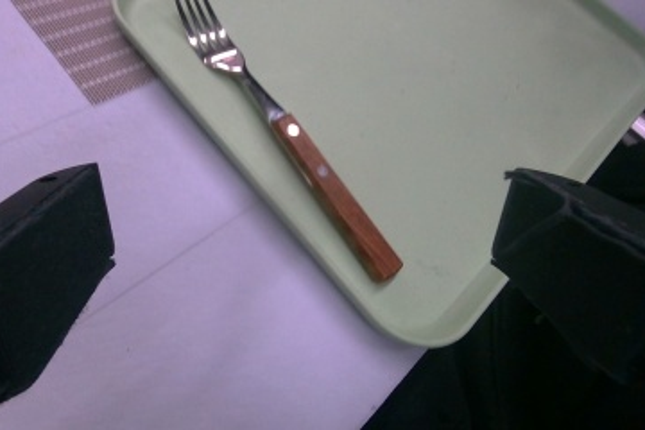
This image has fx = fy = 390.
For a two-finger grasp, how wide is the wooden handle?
0.6 inches
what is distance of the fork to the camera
9.1 inches
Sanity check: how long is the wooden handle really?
4.1 inches
